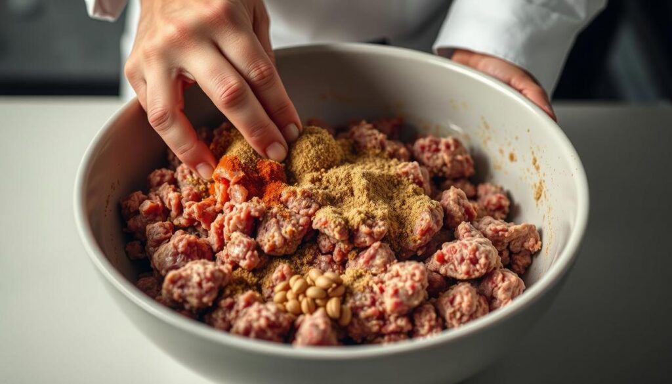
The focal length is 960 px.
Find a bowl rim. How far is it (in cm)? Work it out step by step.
Location: (363, 349)
Edge pixels: (93, 260), (585, 208)
Span in the image = √((585 − 93)² + (260 − 208)²) = 495 px
Real span ≈ 31.2 cm
Distance from the camera = focal length × real span ÷ span in the image = 960 × 31.2 ÷ 495 = 60.5 cm
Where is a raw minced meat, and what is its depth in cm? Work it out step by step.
Location: (332, 235)
Edge pixels: (127, 232), (540, 242)
Span in the image = √((540 − 127)² + (242 − 232)²) = 413 px
Real span ≈ 29.2 cm
Distance from the camera = focal length × real span ÷ span in the image = 960 × 29.2 ÷ 413 = 67.9 cm
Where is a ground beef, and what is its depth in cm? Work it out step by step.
Location: (465, 255)
Edge pixels: (426, 266), (494, 247)
Span in the image = √((494 − 426)² + (266 − 247)²) = 71 px
Real span ≈ 4.8 cm
Distance from the camera = focal length × real span ÷ span in the image = 960 × 4.8 ÷ 71 = 64.9 cm
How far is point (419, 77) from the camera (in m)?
0.797
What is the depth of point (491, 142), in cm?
78.8
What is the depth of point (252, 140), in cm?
70.9
